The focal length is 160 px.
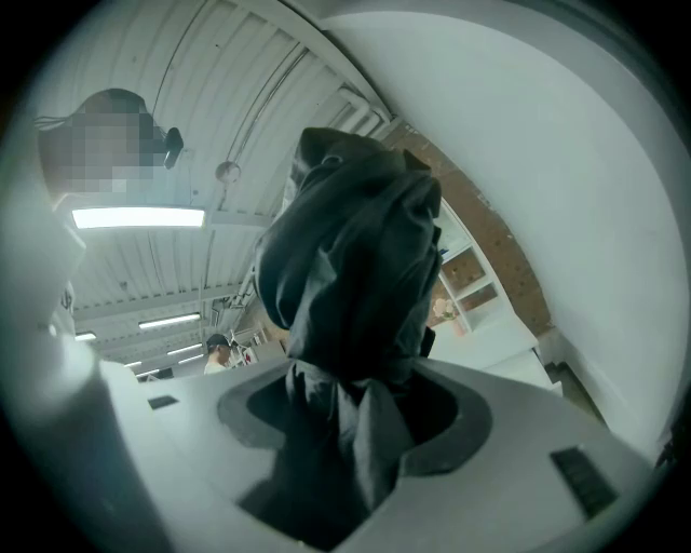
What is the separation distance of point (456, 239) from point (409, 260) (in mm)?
1066

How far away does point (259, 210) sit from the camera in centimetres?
190.4

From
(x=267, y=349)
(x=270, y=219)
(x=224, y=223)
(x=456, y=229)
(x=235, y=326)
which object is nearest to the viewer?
(x=456, y=229)

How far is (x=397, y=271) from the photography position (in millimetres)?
78

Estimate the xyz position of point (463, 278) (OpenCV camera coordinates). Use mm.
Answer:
(874, 26, 1106)

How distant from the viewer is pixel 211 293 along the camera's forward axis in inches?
105.74

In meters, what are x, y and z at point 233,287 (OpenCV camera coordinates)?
(-2.487, 0.283, 3.067)

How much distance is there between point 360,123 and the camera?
114.1 cm

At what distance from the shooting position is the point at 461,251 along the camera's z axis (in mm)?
861

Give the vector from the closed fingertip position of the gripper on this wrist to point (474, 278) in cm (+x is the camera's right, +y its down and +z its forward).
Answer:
(94.6, -2.7, 95.0)

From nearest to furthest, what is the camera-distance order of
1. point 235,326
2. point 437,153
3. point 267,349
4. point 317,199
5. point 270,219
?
1. point 317,199
2. point 437,153
3. point 270,219
4. point 267,349
5. point 235,326

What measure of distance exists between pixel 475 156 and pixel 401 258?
1.153 m

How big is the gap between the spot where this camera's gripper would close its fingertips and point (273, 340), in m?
3.482

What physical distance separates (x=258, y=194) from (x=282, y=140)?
0.708m

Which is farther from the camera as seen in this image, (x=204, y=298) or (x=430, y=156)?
(x=204, y=298)

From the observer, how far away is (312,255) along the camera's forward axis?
3.20 inches

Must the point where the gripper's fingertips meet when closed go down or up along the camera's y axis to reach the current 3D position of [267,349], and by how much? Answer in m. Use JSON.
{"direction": "down", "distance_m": 1.237}

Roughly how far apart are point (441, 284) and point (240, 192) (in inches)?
88.37

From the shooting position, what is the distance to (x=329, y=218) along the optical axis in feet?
0.262

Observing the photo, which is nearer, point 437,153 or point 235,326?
point 437,153

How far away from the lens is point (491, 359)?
54.1 cm

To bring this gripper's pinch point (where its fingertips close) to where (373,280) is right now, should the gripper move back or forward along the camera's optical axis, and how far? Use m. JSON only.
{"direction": "back", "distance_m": 0.027}

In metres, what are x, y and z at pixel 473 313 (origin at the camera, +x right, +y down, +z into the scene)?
(0.912, 0.289, 1.021)

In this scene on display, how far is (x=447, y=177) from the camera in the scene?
108.6 centimetres

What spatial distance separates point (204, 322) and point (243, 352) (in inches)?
76.63

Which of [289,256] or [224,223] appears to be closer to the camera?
[289,256]

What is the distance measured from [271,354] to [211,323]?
7.868ft
